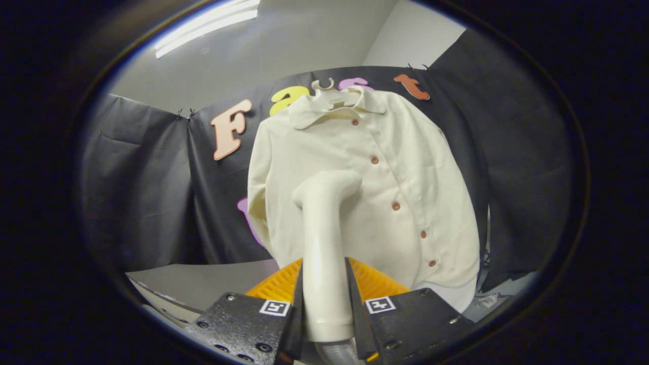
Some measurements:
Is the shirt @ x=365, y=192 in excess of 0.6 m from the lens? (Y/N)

N

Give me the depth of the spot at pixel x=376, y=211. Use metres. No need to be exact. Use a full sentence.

Along the camera's viewing axis, the spot at pixel x=376, y=211 is 0.27 m out.

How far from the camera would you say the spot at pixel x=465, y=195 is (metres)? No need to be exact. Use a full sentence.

The spot at pixel x=465, y=195 sits 0.26 m from the camera.

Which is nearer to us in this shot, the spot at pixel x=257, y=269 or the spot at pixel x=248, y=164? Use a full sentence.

The nearer to the camera, of the spot at pixel x=257, y=269 and the spot at pixel x=248, y=164, is the spot at pixel x=257, y=269.

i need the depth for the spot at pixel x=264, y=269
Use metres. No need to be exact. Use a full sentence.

The distance between the lens and the spot at pixel x=264, y=269 is 0.31 m.

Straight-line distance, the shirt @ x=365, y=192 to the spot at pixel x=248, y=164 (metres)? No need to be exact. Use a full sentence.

The straight-line distance between the shirt @ x=365, y=192 and the spot at pixel x=248, y=164 is 0.58 m.

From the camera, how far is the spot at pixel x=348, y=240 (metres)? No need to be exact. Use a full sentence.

The camera sees the spot at pixel x=348, y=240 at a depth of 0.25 m.

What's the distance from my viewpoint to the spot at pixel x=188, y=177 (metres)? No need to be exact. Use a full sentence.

The spot at pixel x=188, y=177 sits 0.58 m from the camera.

